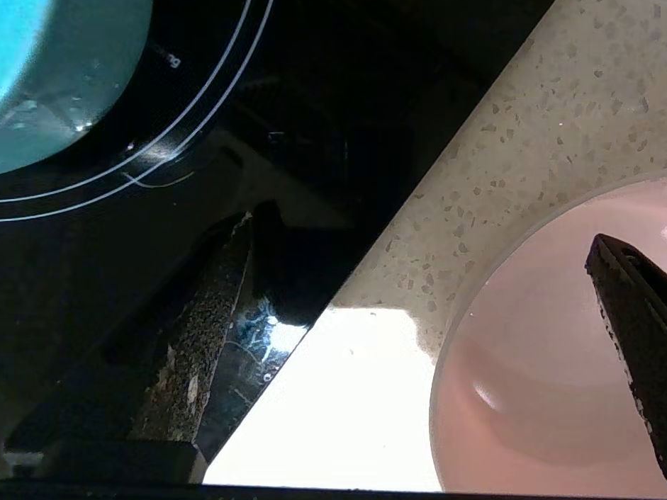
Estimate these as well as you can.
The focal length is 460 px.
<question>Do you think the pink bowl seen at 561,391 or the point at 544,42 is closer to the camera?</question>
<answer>The point at 544,42.</answer>
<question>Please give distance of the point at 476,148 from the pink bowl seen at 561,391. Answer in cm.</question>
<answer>9.4cm.</answer>
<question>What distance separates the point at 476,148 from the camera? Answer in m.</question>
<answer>0.144m.</answer>
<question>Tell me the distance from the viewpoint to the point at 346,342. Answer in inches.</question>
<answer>6.3in.</answer>
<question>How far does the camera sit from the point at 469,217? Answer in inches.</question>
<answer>5.9in.</answer>
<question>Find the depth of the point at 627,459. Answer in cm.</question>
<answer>15.8cm.</answer>
